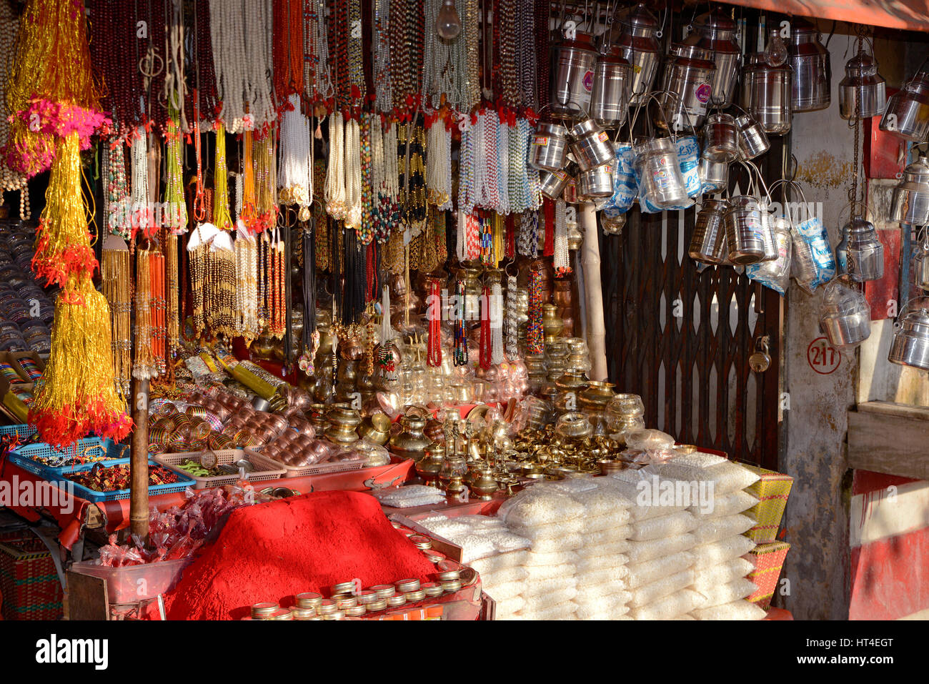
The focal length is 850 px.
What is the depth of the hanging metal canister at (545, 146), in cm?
420.7
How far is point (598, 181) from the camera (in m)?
4.285
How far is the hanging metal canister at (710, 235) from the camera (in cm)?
432.4
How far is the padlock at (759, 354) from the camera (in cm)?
471.5
